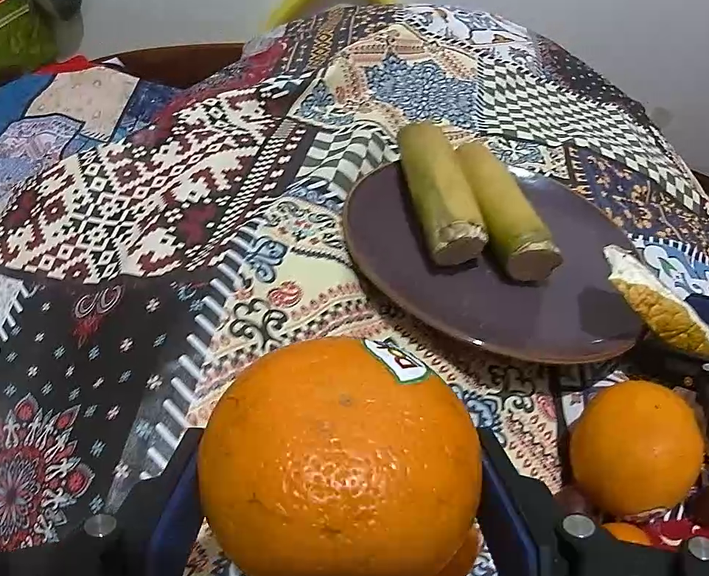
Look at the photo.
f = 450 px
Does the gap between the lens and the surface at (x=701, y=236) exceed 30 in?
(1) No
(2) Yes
(1) No
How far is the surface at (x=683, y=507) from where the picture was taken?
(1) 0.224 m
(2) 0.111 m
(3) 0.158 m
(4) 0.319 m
(3) 0.158 m
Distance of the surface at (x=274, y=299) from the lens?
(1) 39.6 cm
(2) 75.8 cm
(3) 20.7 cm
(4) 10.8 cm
(3) 20.7 cm
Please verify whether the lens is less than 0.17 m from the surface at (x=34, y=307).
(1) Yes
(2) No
(2) No
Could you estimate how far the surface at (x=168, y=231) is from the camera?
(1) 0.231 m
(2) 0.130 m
(1) 0.231 m
